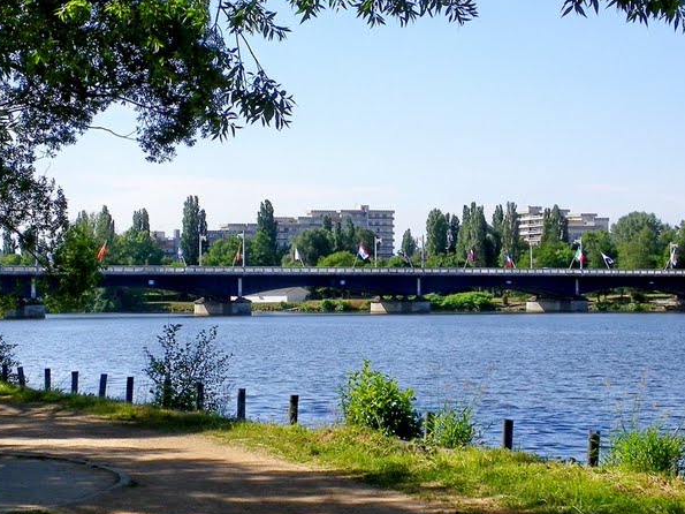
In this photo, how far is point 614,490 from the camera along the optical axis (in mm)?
12213

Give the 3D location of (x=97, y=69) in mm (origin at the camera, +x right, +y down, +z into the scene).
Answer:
(-4269, -3255, 20083)

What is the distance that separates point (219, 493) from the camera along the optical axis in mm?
12663

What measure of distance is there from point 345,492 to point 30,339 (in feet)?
227

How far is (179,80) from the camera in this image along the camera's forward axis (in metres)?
17.4

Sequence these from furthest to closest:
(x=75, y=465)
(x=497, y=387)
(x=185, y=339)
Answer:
(x=185, y=339) > (x=497, y=387) > (x=75, y=465)

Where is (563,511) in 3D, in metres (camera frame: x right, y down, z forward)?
(2.12, 2.43, 11.35)

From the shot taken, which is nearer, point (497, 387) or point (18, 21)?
point (18, 21)

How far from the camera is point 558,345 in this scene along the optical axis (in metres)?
61.8

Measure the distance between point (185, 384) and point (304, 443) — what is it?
24.7 feet

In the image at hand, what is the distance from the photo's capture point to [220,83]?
13064 mm

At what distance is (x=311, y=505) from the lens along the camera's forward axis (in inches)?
474

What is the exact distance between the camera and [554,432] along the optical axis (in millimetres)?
24236

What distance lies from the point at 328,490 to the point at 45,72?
834 cm

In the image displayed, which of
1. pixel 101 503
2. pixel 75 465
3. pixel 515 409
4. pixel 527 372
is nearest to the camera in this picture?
pixel 101 503

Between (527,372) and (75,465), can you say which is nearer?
(75,465)

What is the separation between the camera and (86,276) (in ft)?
84.2

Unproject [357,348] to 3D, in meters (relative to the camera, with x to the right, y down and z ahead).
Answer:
(0.79, 4.86, 62.36)

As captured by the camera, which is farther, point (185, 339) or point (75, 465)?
point (185, 339)

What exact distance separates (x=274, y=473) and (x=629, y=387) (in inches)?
892

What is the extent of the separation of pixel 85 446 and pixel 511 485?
6.88 metres

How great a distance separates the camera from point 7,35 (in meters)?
15.5

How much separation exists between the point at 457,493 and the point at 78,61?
8.81 meters
